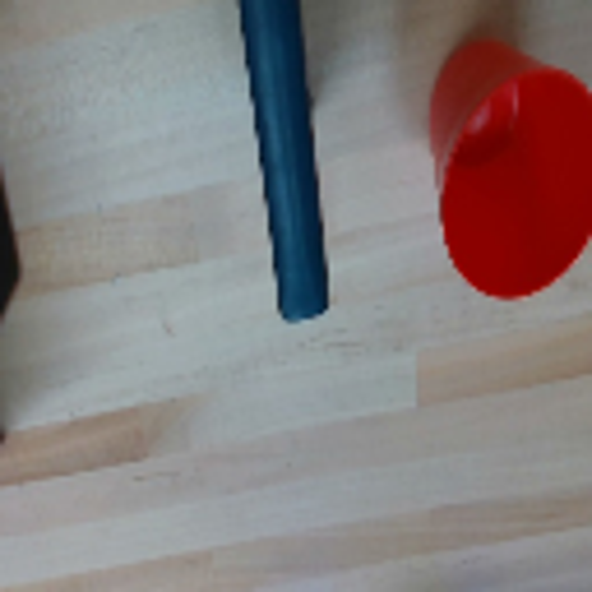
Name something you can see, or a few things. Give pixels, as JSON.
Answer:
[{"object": "red cup", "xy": [515, 182]}, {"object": "book", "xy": [284, 150]}]

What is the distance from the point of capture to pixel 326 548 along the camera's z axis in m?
0.427

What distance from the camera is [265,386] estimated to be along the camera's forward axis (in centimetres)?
37.4

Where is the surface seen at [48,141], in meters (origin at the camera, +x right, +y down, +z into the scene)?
(-0.135, -0.063, 0.314)

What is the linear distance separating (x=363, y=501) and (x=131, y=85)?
259 millimetres

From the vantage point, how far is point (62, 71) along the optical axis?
0.987 ft

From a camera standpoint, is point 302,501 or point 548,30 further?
point 302,501

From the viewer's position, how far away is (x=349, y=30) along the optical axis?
0.954 ft

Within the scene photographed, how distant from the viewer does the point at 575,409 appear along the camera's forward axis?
14.96 inches

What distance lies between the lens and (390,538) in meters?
0.423

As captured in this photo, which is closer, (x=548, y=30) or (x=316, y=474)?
(x=548, y=30)

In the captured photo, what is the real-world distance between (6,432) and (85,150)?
6.56 inches

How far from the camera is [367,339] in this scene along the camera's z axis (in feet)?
1.181

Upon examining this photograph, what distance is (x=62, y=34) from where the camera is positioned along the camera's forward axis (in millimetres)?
294

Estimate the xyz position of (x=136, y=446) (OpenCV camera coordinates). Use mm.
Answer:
(-109, 78, 392)

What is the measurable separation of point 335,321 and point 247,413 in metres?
0.079

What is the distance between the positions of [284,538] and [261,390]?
0.102 m
